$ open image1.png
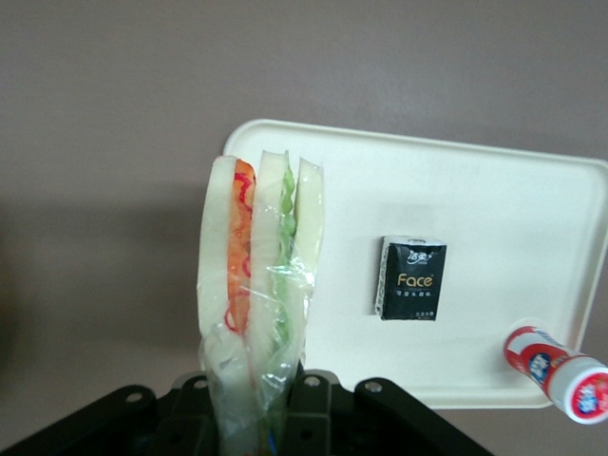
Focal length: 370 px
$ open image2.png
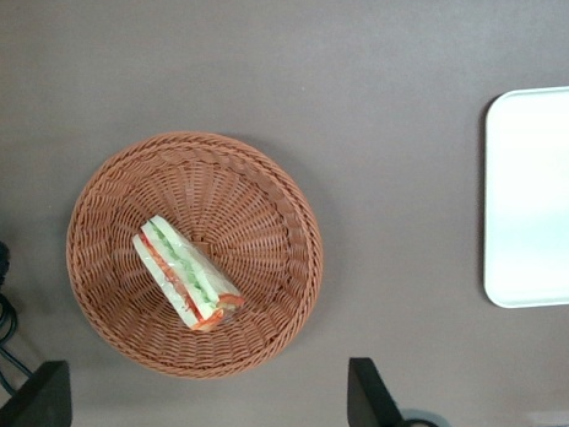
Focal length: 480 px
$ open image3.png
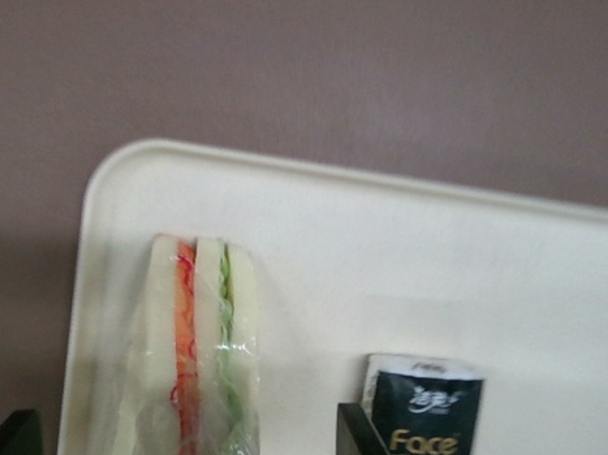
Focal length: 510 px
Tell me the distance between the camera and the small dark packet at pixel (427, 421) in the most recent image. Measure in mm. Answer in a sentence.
It's about 248 mm away.
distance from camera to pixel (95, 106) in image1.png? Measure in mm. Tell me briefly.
About 295 mm.
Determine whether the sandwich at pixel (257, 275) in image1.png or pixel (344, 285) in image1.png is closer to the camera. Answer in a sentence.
The closer one is the sandwich at pixel (257, 275) in image1.png.
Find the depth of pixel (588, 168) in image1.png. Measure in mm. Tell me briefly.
Looks like 361 mm.
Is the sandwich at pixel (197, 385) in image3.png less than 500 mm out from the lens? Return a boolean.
true
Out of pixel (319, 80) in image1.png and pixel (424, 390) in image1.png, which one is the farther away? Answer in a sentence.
The more distant is pixel (424, 390) in image1.png.
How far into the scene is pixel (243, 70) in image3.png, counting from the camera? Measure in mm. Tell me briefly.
Somewhere near 246 mm.
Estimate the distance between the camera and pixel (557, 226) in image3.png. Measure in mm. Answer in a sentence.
It's roughly 278 mm from the lens.
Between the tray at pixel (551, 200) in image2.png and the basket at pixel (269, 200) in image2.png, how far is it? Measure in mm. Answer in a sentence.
I get 342 mm.
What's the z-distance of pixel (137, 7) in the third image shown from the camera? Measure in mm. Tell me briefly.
Roughly 236 mm.
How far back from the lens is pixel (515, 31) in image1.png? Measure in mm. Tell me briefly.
Depth: 326 mm.
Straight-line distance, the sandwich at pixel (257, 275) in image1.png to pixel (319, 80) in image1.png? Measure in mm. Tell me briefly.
224 mm or so.
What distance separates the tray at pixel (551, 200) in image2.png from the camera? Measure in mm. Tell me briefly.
Maybe 583 mm.
